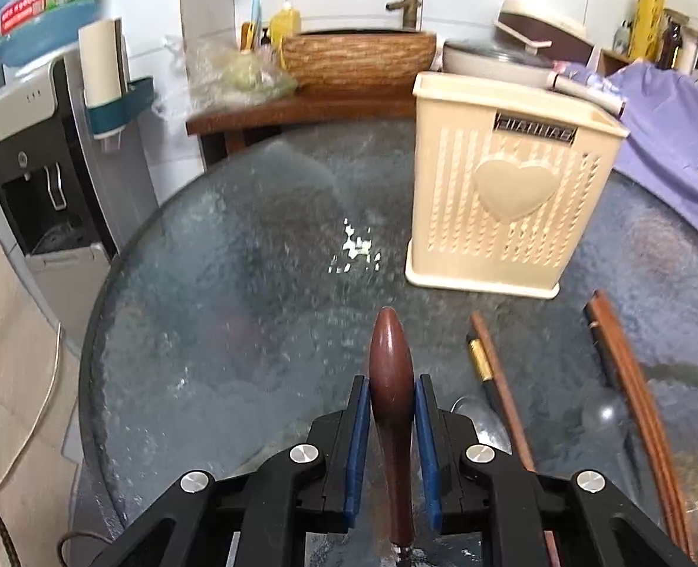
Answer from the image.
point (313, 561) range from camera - 6 inches
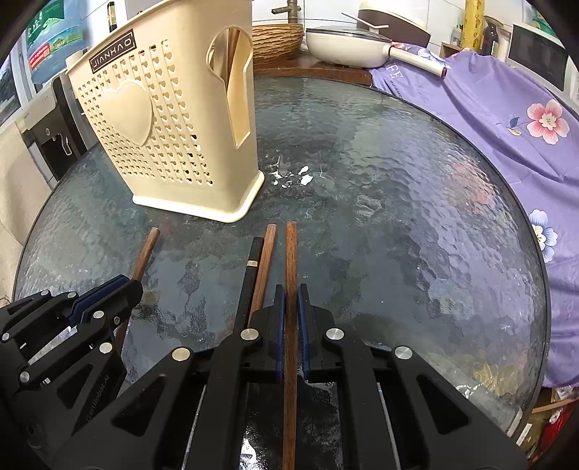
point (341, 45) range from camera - 18 inches
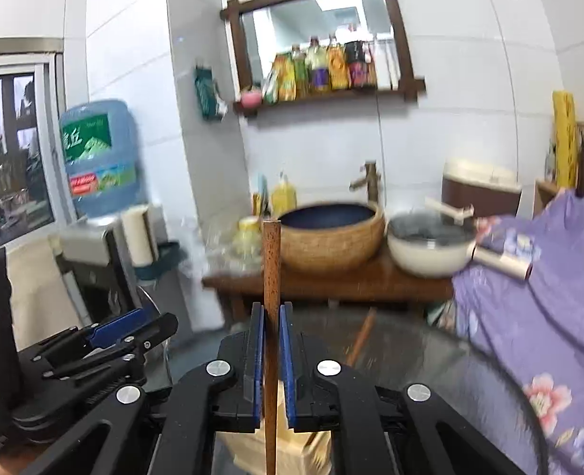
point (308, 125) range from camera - 44 inches
